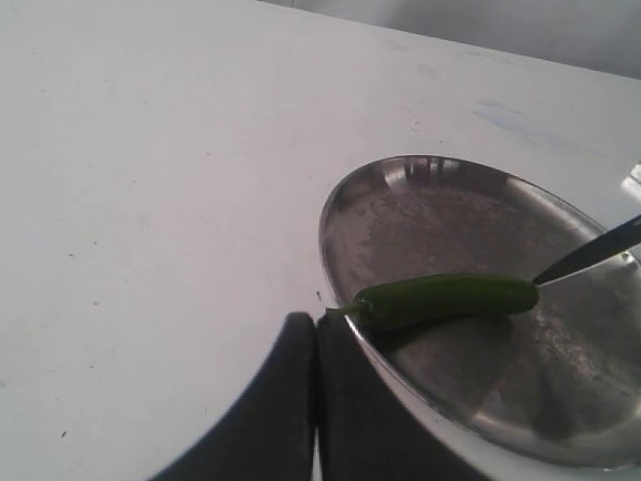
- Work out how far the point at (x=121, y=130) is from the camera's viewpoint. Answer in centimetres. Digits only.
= 37.6
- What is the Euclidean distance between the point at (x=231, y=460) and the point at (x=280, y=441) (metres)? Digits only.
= 0.007
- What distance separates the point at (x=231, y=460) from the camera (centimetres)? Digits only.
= 6.7
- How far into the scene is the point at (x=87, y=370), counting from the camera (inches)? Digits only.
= 9.4
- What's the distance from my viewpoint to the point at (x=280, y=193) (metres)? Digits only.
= 0.374
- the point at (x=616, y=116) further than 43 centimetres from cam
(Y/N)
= Y
